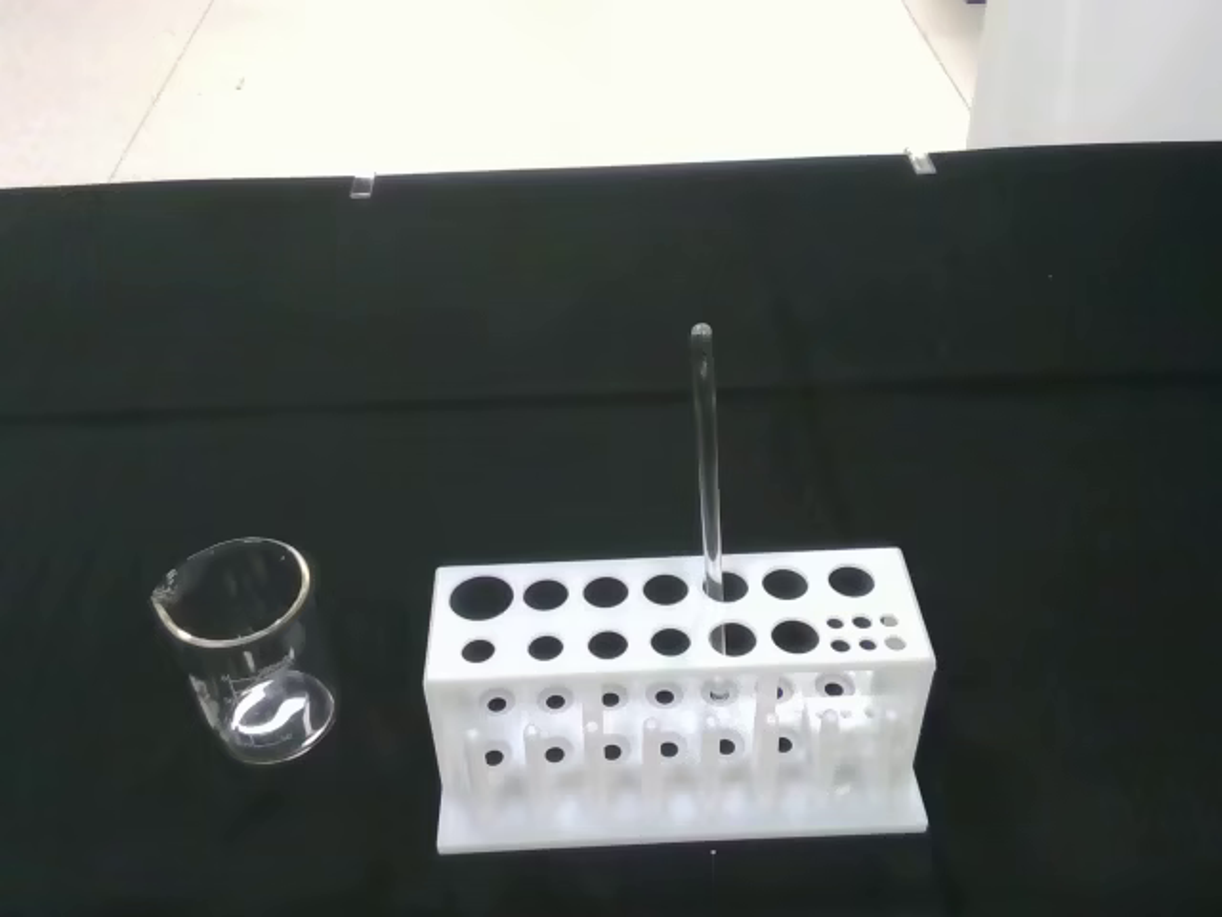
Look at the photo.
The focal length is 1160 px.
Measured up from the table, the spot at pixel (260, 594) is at 7 centimeters.
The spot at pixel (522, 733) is 5 centimeters above the table.
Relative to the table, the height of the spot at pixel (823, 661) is 9 centimeters.
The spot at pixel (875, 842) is 0 centimeters above the table.
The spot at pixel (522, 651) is 9 centimeters above the table.
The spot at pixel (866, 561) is 9 centimeters above the table.
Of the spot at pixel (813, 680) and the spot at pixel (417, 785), the spot at pixel (813, 680) is higher.
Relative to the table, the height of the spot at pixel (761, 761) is 4 centimeters.
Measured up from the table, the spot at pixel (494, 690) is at 8 centimeters.
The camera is 50 centimeters above the table.
